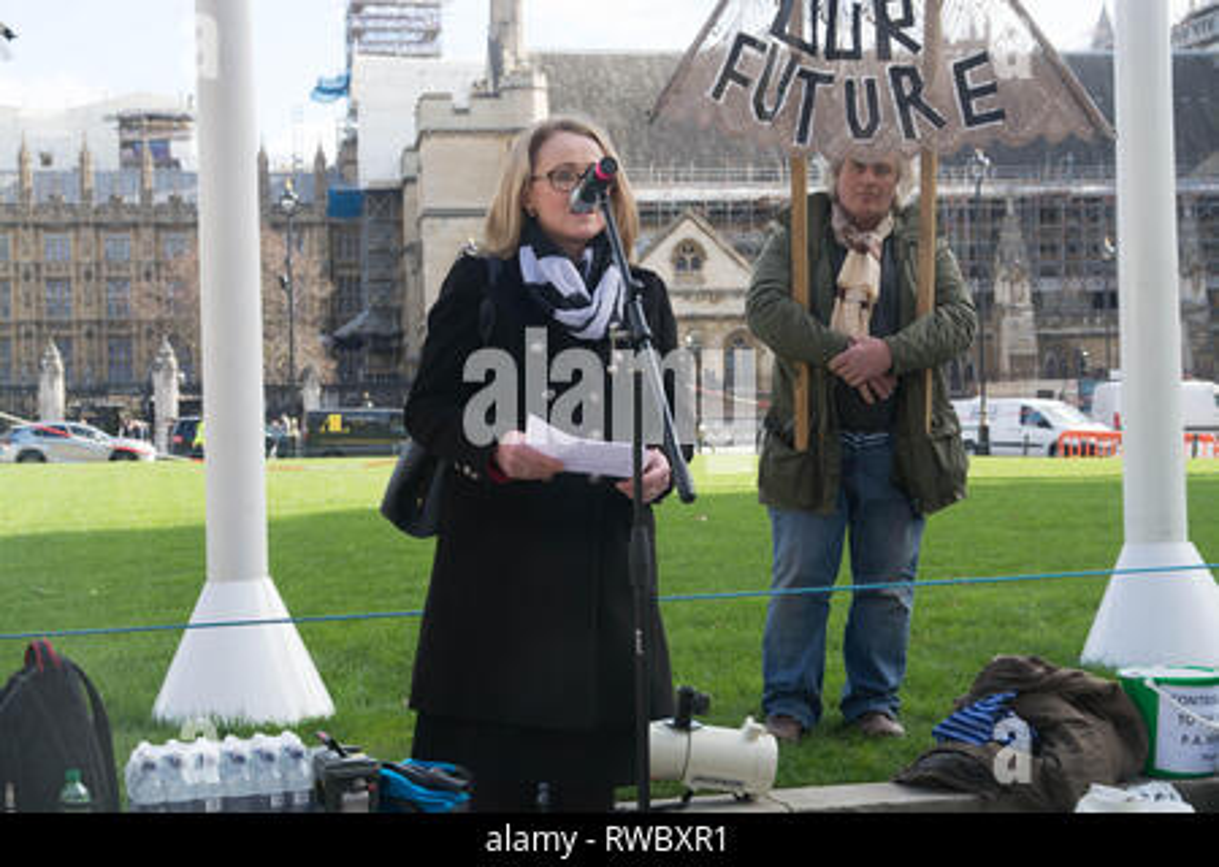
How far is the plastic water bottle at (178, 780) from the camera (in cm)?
241.0
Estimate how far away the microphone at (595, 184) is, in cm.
231.1
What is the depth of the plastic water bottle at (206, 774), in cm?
243.6
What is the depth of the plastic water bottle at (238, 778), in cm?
245.1
